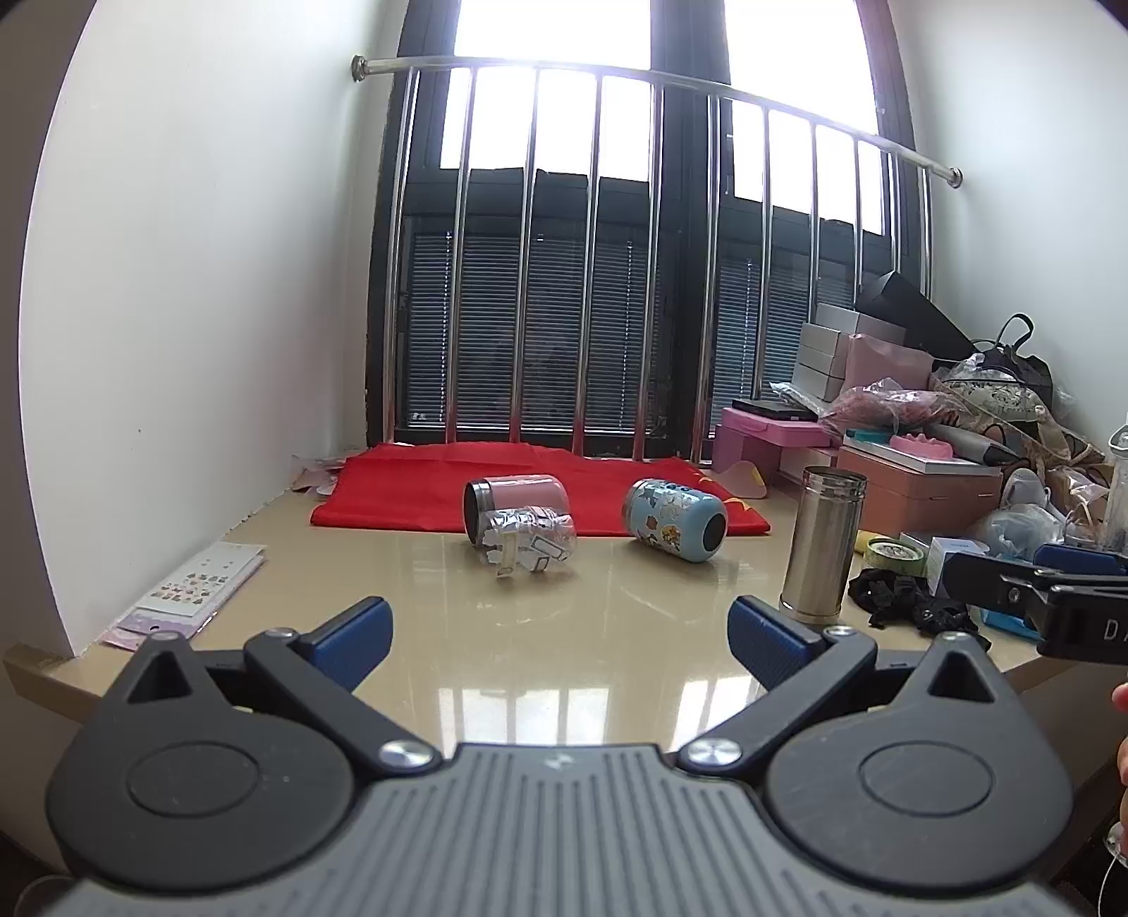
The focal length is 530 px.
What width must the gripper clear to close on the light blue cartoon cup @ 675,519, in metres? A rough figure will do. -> Around 0.08 metres across.
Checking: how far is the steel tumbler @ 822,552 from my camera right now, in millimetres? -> Around 434 millimetres.
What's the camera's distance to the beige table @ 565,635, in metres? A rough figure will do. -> Roughly 0.44 metres.
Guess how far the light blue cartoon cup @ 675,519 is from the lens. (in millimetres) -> Looks like 591 millimetres.
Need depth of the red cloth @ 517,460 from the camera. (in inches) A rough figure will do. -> Its depth is about 35 inches.
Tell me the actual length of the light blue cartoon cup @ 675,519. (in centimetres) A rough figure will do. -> Looks like 13 centimetres.
